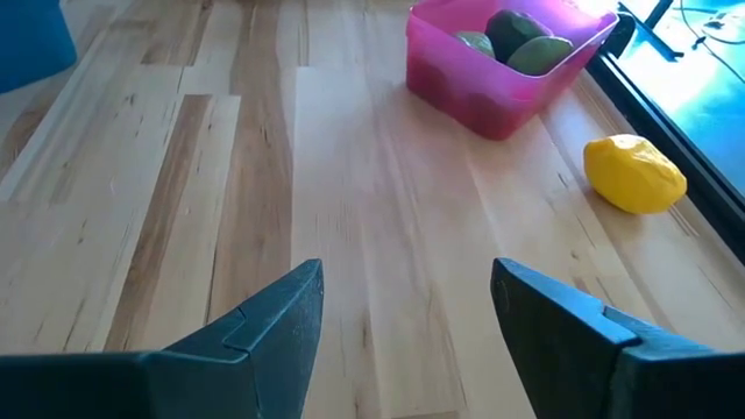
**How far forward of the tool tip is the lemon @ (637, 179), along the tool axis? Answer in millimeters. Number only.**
157

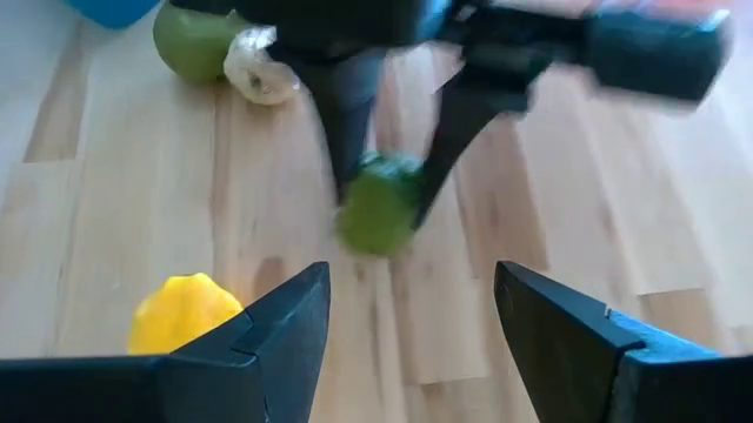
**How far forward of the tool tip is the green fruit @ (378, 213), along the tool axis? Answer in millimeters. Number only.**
61

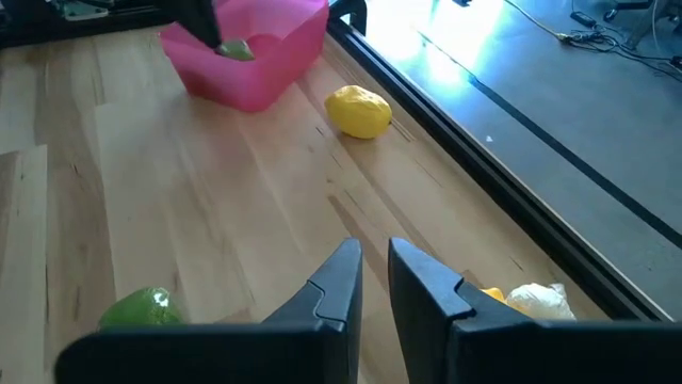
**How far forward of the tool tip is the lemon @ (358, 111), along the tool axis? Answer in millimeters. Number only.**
250

